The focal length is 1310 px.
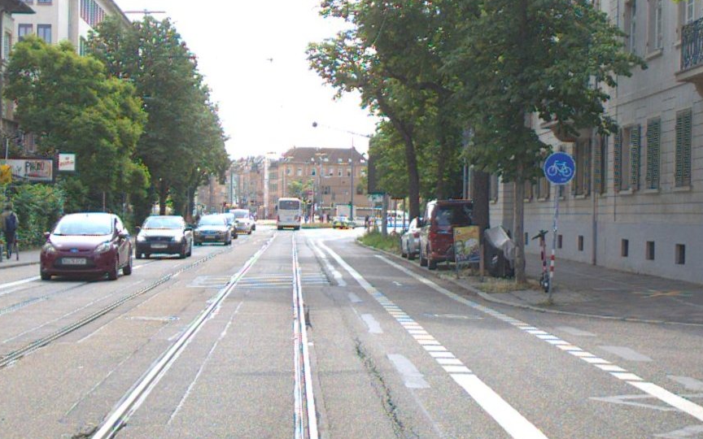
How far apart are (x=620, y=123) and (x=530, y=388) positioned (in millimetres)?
25996

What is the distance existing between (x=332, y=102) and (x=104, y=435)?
45.4 meters

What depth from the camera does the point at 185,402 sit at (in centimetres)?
1066

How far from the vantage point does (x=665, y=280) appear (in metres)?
30.5

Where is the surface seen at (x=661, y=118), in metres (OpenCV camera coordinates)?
(7.69, -2.41, 32.82)

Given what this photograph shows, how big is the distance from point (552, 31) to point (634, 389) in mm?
18033

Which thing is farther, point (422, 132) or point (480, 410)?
point (422, 132)

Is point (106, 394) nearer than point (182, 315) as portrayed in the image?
Yes

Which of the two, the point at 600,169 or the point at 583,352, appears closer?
the point at 583,352

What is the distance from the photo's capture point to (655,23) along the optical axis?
112ft

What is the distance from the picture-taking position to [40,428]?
9.25 metres

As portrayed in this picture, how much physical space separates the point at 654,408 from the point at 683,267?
20426mm

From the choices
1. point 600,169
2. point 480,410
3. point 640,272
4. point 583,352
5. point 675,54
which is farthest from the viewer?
point 600,169

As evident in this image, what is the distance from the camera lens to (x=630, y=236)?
117ft

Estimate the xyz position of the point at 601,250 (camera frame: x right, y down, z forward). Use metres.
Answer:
(7.56, 0.89, 39.90)

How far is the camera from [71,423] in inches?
376

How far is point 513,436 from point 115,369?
5.00 meters

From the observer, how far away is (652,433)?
9568 mm

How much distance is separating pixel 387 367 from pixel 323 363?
745 millimetres

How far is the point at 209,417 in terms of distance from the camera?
9.80m

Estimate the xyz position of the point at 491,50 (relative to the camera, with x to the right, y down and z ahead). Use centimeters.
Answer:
(323, -373, 3044)

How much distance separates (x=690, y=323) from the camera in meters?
21.6

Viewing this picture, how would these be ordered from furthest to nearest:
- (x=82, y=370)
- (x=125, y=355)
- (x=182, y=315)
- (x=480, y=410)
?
(x=182, y=315) > (x=125, y=355) > (x=82, y=370) > (x=480, y=410)
